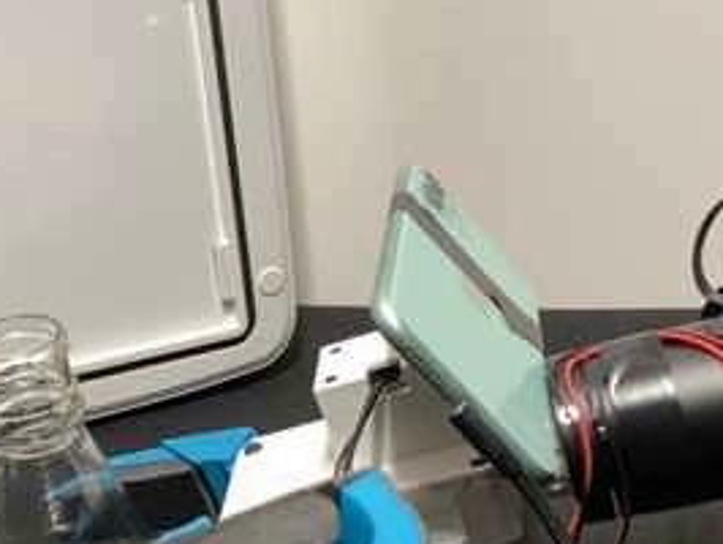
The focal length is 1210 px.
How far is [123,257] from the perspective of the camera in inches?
26.93

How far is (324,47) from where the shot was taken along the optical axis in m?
0.778

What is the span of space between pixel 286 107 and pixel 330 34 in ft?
0.171

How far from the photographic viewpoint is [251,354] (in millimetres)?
714

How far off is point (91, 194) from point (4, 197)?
4.8 centimetres

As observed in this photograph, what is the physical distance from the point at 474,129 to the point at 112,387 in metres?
0.276

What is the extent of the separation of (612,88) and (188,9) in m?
0.255

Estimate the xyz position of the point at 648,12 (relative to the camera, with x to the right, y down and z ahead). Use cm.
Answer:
(16.0, -14.5, 73.9)

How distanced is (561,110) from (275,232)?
0.620 ft

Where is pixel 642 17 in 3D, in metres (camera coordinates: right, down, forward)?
(0.157, -0.142, 0.740)

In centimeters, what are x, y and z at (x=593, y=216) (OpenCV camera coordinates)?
(14.0, -3.2, 77.5)

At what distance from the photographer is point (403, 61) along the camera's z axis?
77.1cm

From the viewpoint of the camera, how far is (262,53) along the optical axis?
693 millimetres

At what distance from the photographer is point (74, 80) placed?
65.6cm

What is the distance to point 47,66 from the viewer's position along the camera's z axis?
649 mm

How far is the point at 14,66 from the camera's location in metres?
0.642

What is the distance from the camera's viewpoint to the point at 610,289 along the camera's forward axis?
30.83 inches

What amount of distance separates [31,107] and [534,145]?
306 mm
